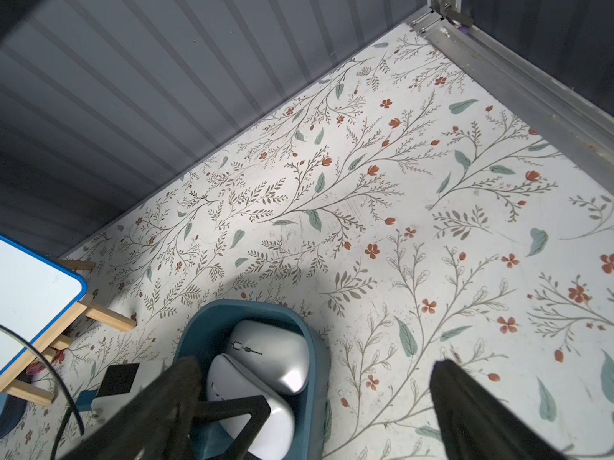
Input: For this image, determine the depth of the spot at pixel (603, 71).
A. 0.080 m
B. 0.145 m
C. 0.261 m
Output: C
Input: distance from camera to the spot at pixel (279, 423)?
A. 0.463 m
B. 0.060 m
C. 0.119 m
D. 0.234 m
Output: D
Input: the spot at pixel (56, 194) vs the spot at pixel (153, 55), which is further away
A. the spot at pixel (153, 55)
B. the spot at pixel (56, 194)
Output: B
